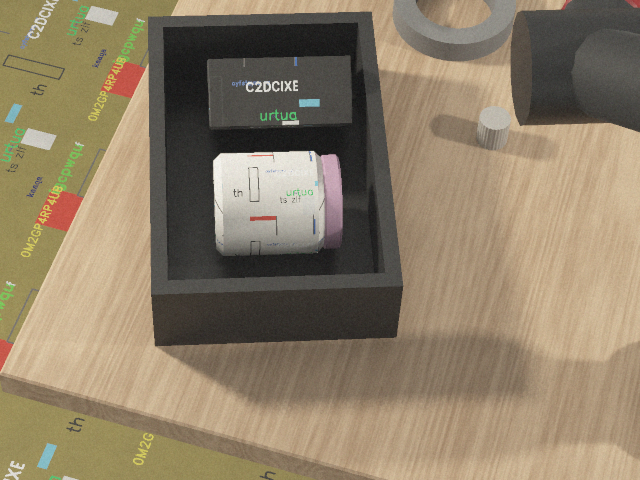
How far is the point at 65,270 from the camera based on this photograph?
1476 millimetres

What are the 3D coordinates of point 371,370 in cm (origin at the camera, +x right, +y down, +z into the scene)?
(4.2, 10.7, 142.8)

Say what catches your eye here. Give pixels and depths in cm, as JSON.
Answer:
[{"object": "cap", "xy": [493, 128], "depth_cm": 154.8}]

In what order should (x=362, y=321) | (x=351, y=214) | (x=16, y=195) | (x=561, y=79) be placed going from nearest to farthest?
(x=561, y=79) → (x=362, y=321) → (x=351, y=214) → (x=16, y=195)

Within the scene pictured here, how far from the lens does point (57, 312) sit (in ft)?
4.757

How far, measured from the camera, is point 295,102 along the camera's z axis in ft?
4.906

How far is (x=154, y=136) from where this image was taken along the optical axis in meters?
1.469

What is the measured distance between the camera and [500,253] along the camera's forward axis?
59.17 inches

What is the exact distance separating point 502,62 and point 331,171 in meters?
0.276

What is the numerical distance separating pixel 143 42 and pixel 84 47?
9.8cm

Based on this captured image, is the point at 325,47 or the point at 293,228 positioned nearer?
the point at 293,228

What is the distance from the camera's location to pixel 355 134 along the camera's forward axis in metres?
1.572

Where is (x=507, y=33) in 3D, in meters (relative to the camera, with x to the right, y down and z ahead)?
(0.177, -0.195, 1.643)

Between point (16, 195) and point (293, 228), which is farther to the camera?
point (16, 195)

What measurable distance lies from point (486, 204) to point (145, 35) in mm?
1471

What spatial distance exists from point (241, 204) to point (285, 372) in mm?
142

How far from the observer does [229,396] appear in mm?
1408

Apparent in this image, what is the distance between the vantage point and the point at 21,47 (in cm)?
287.8
